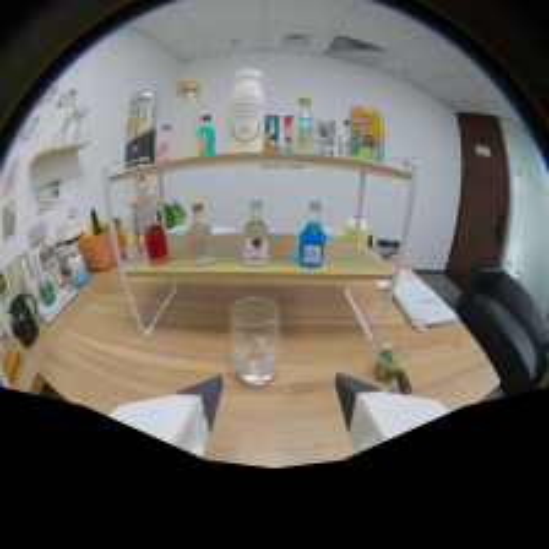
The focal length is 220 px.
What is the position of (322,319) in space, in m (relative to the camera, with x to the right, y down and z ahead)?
(0.107, 0.098, 0.465)

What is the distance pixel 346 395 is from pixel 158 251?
340 mm

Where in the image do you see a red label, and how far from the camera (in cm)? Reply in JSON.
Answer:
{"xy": [256, 236], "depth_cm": 30.6}

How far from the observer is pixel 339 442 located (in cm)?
21.7

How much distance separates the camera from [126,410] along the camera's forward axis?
0.060 meters

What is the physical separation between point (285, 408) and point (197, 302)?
341 millimetres

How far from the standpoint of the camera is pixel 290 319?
0.466 meters

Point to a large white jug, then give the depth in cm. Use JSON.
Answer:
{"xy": [248, 111], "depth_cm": 21.9}

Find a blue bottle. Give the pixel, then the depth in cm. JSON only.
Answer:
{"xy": [312, 238], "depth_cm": 30.8}

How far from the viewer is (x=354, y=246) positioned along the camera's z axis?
1.430 feet

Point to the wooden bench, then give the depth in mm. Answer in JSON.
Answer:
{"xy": [123, 356], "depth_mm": 324}

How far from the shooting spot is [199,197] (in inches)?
77.75

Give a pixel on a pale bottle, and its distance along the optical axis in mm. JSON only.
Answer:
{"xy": [199, 236], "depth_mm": 305}

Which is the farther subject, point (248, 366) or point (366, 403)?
point (248, 366)

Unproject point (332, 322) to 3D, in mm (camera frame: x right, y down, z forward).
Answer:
(128, 103, 458)

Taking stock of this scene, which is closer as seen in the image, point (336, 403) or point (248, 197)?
point (336, 403)

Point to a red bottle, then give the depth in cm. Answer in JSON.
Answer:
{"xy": [158, 238], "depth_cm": 31.3}

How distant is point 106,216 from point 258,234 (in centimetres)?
126.3

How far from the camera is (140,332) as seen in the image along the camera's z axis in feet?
1.223

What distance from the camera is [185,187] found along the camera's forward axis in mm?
1917

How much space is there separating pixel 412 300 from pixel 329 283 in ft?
0.827

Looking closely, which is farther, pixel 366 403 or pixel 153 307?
pixel 153 307

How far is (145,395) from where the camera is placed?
0.858ft
